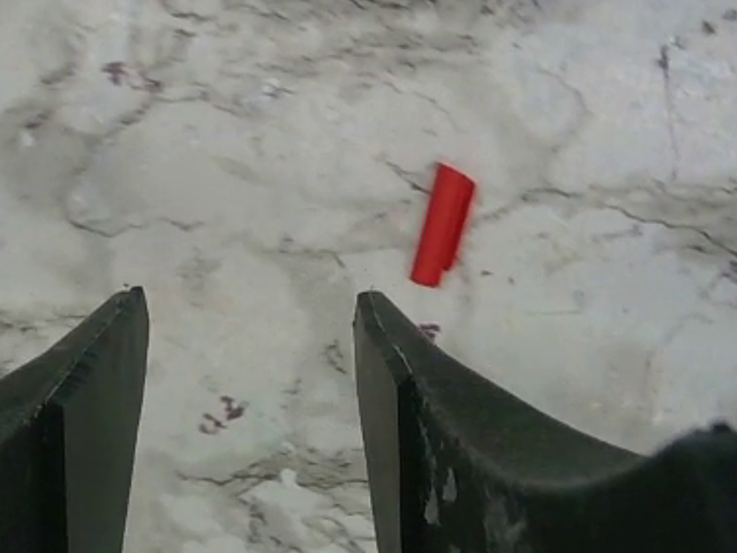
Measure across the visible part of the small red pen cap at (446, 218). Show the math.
Real span ≈ 4.1 cm
Edges: (429, 287), (458, 171)
Span in pixels = √((458 - 429)² + (287 - 171)²) = 120 px
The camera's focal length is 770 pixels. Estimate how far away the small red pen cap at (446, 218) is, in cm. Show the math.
Distance = focal length × real span / span in pixels = 770 × 4.1 / 120 = 26.3 cm
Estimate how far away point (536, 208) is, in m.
0.263
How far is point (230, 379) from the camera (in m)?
0.292
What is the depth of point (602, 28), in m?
0.254
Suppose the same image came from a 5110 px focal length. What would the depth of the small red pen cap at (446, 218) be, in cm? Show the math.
Distance = focal length × real span / span in pixels = 5110 × 4.1 / 120 = 174.6 cm
